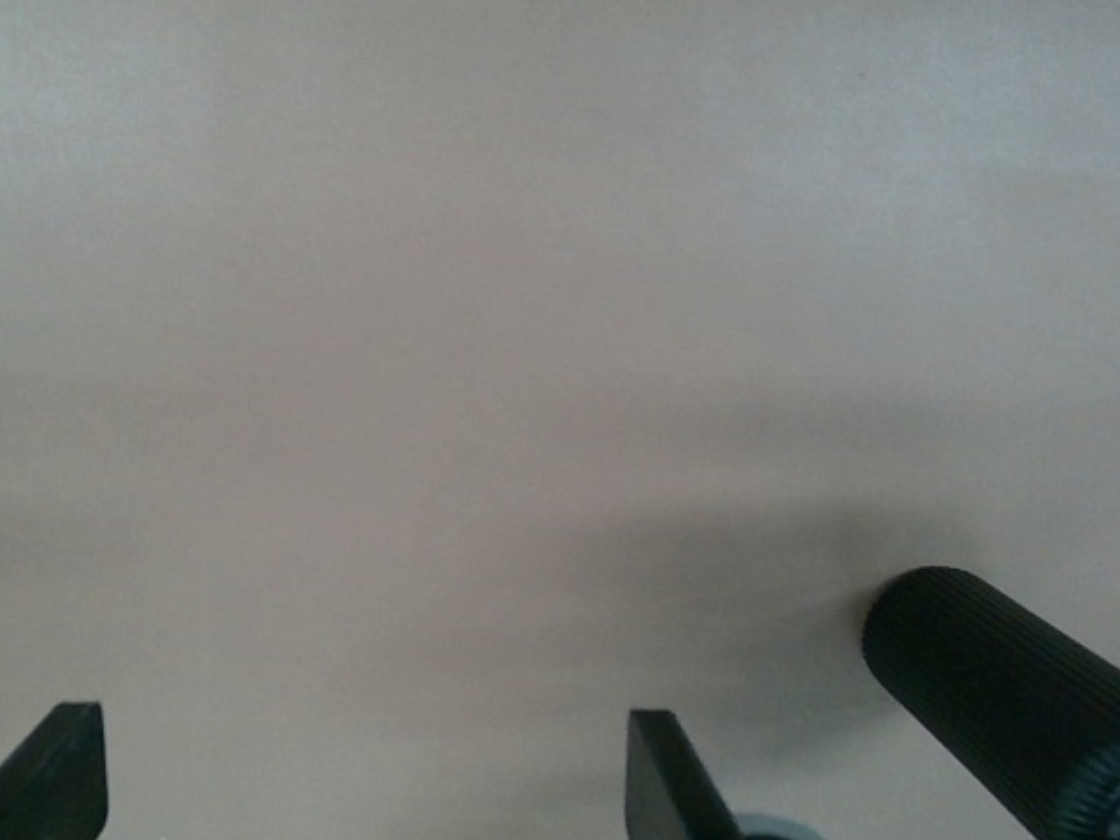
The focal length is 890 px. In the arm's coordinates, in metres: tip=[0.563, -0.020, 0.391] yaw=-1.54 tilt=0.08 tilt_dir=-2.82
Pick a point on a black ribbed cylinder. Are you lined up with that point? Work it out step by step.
Black ribbed cylinder: pixel (1054, 728)
Where the gripper would land: (395, 382)
Offset right in the picture ≈ 0.319 m
Offset up in the picture ≈ -0.151 m
Picture right, in the arm's axes = (cos(yaw), sin(yaw)) = (cos(-1.54), sin(-1.54)) = (0.031, -1.000)
Picture up, in the arm's axes = (-sin(yaw), cos(yaw)) = (1.000, 0.031)
Move = offset right · picture right + offset up · picture up = 0.319 · (0.031, -1.000) + (-0.151) · (1.000, 0.031) = (-0.141, -0.324) m
Goal = tip + move = (0.563, -0.020) + (-0.141, -0.324) = (0.422, -0.344) m
Distance to move = √((-0.141)² + (-0.324)²) = 0.353 m
Lined up (within 0.02 m)? 0.353 ≥ 0.02, so no
